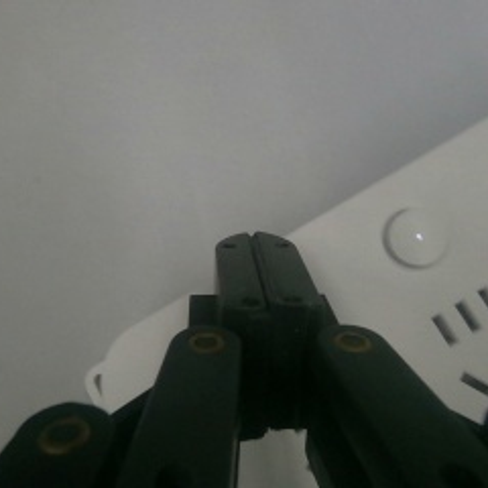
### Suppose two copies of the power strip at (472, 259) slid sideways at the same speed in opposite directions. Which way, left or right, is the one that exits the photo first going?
right

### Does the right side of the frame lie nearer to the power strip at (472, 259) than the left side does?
yes

